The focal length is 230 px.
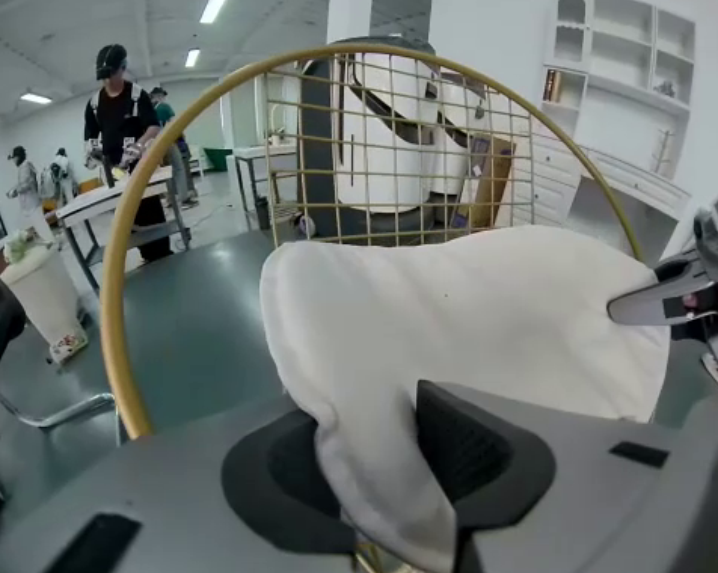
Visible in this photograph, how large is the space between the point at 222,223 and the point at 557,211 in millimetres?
2922

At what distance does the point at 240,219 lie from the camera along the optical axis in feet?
7.55

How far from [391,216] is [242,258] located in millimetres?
842

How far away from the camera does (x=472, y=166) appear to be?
45.49 inches

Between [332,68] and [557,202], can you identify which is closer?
[332,68]

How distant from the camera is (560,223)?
3.182 ft

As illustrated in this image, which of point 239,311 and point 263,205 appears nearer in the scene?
point 239,311

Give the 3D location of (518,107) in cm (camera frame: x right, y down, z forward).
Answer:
(115.6, -132.3, 114.5)

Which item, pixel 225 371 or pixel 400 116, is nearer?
pixel 225 371

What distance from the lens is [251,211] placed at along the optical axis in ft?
6.34

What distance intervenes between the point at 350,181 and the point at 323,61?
61.0 centimetres

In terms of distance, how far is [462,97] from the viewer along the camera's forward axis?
3.429 ft

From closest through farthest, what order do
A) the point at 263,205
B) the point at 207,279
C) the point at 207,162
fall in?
the point at 207,279 < the point at 263,205 < the point at 207,162

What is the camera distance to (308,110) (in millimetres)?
957

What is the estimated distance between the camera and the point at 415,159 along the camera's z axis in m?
0.94

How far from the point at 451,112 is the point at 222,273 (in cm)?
163.7

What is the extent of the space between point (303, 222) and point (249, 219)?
2.943ft

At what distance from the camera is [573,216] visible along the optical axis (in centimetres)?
122.3

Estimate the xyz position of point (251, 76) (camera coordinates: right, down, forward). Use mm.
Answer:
(-107, -193, 154)

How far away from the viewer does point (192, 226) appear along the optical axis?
7.440ft

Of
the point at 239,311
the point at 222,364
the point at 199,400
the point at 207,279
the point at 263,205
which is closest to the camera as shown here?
the point at 199,400

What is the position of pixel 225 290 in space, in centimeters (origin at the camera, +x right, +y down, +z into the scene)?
(-62.4, 2.4, 100.2)

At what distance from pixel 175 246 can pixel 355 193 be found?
1694mm
